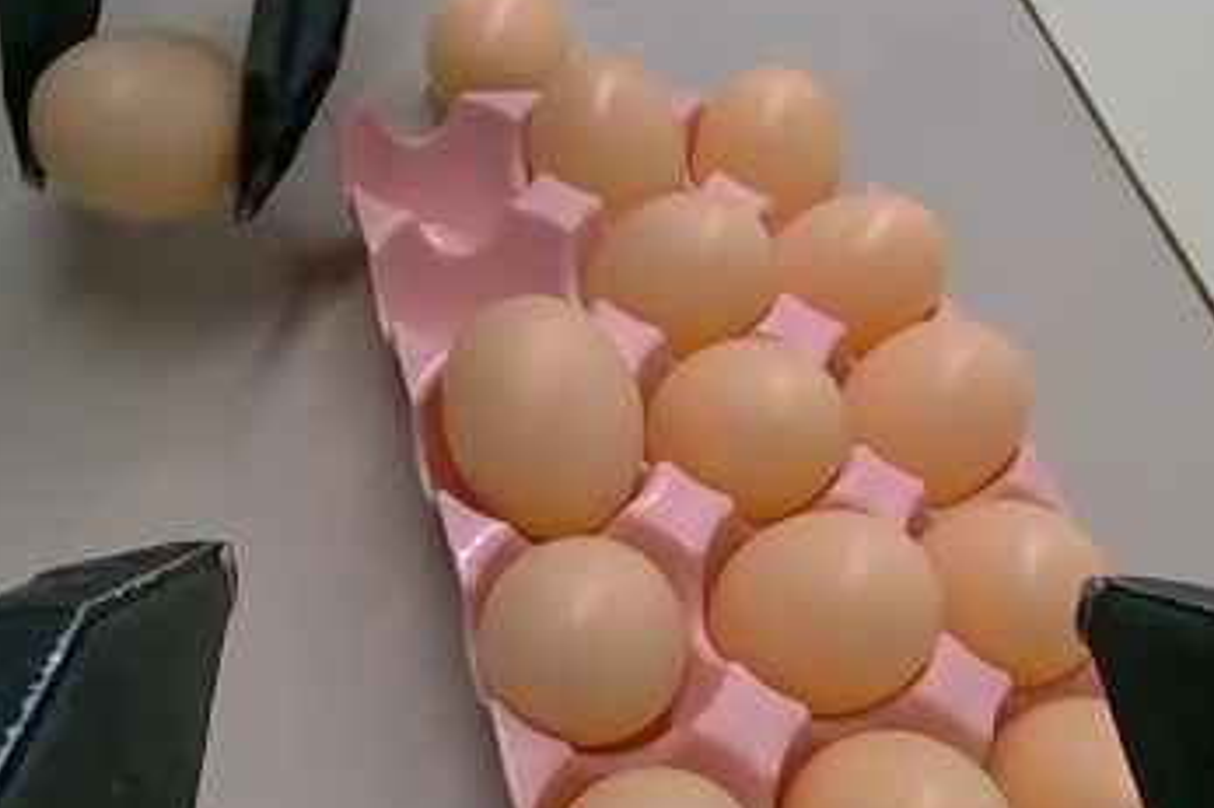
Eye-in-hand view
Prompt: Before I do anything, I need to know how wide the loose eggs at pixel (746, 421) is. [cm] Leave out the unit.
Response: 4.0

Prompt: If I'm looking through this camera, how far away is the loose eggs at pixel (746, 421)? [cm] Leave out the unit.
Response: 28.0

